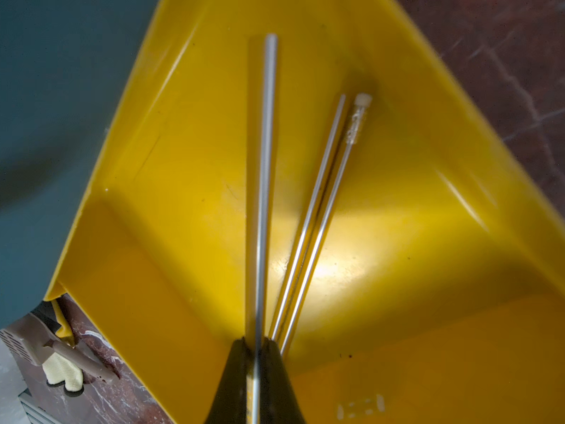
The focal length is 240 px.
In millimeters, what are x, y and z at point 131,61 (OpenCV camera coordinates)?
(-39, -36, 57)

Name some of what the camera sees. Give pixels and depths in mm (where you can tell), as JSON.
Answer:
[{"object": "brown scoop", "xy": [76, 359], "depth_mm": 258}, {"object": "yellow pencil", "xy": [264, 176]}]

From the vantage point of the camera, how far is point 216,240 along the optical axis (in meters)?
0.154

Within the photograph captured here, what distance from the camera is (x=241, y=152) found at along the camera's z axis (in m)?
0.132

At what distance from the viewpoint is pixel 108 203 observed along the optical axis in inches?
6.55

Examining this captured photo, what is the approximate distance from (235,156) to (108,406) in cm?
39.2

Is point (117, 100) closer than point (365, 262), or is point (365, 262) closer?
point (117, 100)

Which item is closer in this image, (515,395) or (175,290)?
(515,395)

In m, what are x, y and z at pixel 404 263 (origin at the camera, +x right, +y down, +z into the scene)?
(0.060, 0.024, 0.128)

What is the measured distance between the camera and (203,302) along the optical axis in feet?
0.574

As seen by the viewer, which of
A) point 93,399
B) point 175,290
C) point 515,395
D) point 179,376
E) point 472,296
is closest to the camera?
point 515,395

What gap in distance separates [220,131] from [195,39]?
44 millimetres

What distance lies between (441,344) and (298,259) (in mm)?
76

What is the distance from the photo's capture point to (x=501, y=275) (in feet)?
0.388

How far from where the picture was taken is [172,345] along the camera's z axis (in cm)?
15.1

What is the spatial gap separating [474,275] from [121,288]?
0.643 ft

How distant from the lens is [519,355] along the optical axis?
101 mm

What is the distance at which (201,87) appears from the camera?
0.127 metres
